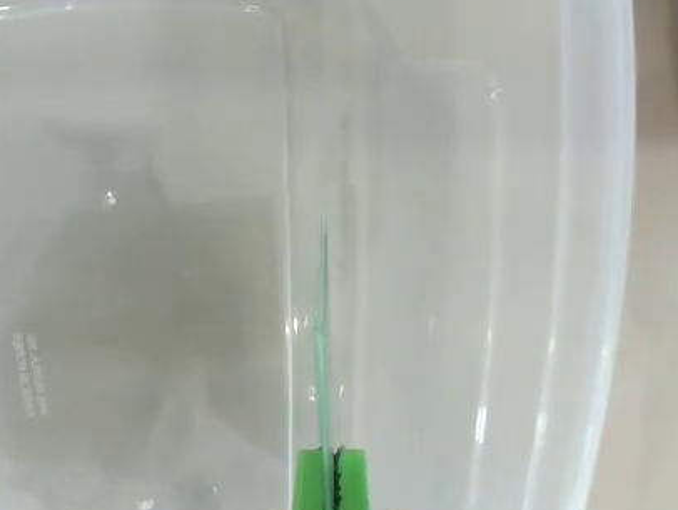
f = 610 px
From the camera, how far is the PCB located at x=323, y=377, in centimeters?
21.5 cm from the camera.
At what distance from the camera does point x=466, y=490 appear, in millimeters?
I'd say 263 mm.
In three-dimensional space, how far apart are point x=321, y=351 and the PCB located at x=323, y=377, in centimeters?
It's about 1.0 cm.
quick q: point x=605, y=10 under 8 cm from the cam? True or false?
false
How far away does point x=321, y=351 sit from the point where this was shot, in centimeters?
Point x=321, y=351 sits about 21.2 cm away.
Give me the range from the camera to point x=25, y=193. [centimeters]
17.0 cm.
